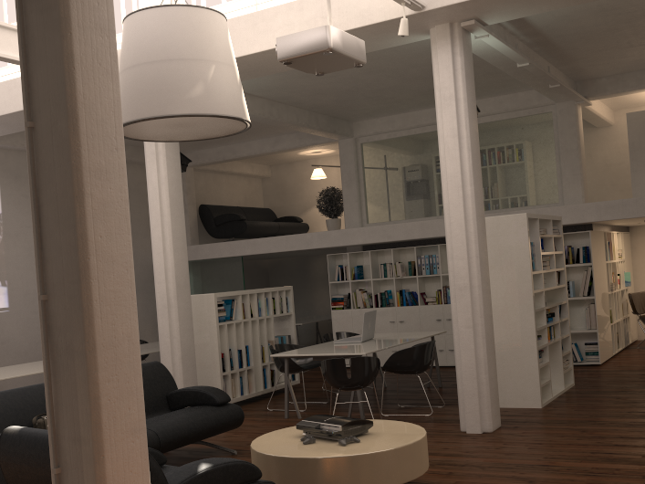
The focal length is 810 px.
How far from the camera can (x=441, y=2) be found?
364 inches

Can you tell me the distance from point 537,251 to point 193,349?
17.6 feet

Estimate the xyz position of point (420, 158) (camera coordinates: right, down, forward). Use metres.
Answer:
(2.07, -1.76, 17.21)

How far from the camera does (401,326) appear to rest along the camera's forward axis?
1672 centimetres

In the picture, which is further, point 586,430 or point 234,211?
point 234,211

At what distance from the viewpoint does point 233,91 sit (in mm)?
7961

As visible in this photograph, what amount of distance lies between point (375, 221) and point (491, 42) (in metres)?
7.45

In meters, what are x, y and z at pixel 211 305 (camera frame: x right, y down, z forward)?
(-1.77, 1.01, 12.85)

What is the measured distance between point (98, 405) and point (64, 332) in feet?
1.44

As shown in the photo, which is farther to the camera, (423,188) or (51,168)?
(423,188)

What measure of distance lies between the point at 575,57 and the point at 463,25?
4.49m

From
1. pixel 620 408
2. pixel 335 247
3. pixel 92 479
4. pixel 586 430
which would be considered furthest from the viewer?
pixel 335 247

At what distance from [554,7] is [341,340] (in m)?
6.10

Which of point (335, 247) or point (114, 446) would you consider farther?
point (335, 247)

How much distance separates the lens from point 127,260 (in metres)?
4.57

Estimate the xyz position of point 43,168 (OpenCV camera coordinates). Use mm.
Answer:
(-1524, -400, 4435)

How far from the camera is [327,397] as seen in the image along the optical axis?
12893 millimetres

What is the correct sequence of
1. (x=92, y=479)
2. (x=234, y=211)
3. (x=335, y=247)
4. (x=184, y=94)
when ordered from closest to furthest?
(x=92, y=479)
(x=184, y=94)
(x=335, y=247)
(x=234, y=211)

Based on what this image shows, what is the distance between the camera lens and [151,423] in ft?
28.8

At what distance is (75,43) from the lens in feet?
14.4

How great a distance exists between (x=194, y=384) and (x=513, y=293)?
497cm

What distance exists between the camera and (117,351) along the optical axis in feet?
14.6

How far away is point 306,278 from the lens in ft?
75.5
